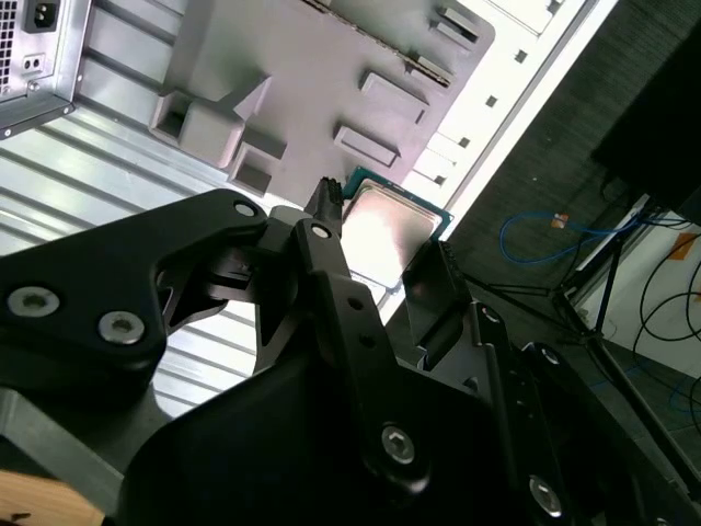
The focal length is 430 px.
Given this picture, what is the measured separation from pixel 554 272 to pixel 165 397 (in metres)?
1.296

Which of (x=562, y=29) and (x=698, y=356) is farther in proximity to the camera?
(x=698, y=356)

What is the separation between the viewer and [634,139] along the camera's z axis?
44.66 inches

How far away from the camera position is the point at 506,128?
14.83 inches

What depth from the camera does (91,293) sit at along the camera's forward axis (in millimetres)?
67

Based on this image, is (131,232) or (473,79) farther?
(473,79)

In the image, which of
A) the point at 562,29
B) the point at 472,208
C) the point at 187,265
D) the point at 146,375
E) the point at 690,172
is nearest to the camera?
the point at 146,375

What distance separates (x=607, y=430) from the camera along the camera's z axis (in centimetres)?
10.2

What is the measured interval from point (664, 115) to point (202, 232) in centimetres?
132.7

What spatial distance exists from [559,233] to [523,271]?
166mm

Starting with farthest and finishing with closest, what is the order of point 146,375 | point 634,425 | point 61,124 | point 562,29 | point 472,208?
point 634,425 > point 472,208 > point 61,124 > point 562,29 > point 146,375

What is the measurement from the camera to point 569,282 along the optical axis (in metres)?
1.342

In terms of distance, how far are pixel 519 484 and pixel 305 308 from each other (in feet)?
0.169

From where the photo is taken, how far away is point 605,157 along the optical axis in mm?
1212

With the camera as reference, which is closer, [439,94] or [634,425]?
[439,94]

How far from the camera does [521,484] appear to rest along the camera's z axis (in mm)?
70

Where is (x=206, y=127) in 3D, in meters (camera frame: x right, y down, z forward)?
(-0.077, -0.071, 0.232)

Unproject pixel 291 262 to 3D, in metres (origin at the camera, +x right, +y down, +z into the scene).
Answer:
(-0.014, 0.000, 0.108)

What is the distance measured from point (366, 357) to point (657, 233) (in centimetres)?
144.5

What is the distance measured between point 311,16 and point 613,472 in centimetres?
33.9

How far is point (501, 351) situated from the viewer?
0.104 m

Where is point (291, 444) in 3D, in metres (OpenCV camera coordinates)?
(-0.009, 0.028, 0.065)

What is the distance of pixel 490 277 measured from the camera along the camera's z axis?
146.2cm
